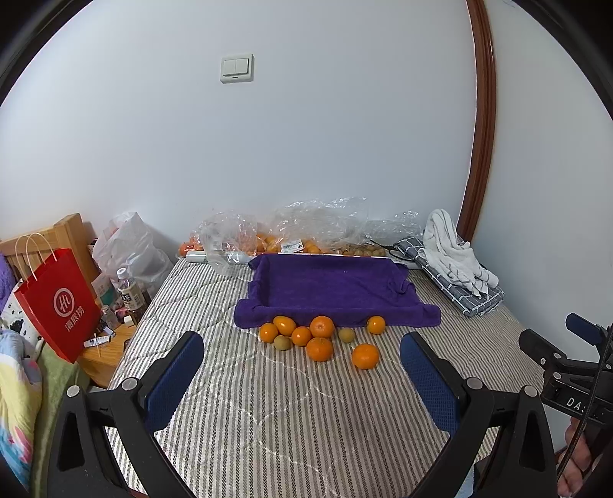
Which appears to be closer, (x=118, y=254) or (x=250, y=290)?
(x=250, y=290)

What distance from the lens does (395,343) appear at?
385mm

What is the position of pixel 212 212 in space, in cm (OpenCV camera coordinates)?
(-27.2, -15.9, 66.2)

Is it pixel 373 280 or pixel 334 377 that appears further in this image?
pixel 373 280

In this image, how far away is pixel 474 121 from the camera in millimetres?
539

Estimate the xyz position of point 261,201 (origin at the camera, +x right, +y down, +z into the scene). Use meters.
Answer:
(-0.119, -0.185, 0.661)

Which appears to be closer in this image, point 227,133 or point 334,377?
point 334,377

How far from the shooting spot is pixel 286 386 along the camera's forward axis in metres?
0.304

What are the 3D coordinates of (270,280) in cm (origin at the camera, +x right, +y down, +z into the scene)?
(-7.2, 3.4, 52.2)

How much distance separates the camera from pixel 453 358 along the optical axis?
34.1 centimetres

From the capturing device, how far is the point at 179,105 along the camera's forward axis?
1.565 feet

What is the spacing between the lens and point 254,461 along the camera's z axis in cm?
20.2

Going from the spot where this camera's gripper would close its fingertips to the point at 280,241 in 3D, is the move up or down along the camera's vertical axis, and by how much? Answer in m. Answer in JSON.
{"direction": "up", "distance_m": 0.101}

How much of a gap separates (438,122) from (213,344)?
0.844m

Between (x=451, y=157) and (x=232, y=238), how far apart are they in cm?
73.8

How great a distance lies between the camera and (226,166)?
595 millimetres

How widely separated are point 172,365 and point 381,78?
74.7 cm

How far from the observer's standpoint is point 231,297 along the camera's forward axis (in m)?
0.473

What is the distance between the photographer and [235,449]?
213 millimetres

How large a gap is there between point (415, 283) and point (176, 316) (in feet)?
1.845

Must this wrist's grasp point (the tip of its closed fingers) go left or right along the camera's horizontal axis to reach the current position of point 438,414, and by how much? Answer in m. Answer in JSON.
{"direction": "right", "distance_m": 0.051}

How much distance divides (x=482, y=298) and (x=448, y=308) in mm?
119

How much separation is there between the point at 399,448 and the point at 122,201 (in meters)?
0.936

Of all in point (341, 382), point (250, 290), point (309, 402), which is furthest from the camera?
point (250, 290)

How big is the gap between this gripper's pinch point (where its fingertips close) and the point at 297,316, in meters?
0.277

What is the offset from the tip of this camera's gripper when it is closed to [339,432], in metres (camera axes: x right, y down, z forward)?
(0.047, 0.177, 0.112)

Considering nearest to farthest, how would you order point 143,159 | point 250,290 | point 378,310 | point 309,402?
1. point 309,402
2. point 378,310
3. point 250,290
4. point 143,159
